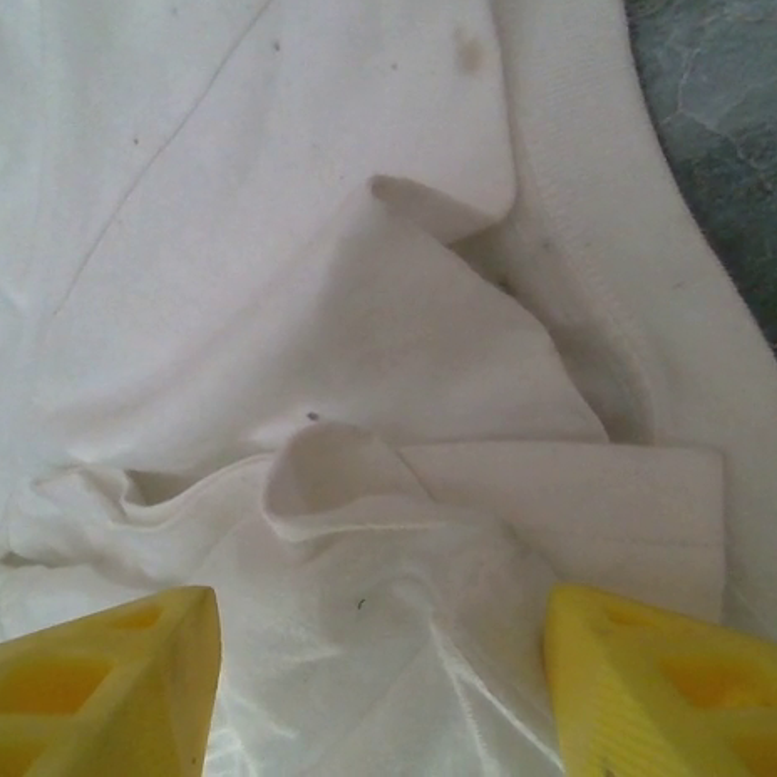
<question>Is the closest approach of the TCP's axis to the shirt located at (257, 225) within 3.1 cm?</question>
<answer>Nope</answer>
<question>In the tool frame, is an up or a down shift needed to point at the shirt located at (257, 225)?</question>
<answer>Up</answer>
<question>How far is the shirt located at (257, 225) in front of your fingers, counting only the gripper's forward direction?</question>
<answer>8.1 cm</answer>
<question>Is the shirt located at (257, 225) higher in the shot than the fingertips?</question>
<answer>Yep</answer>
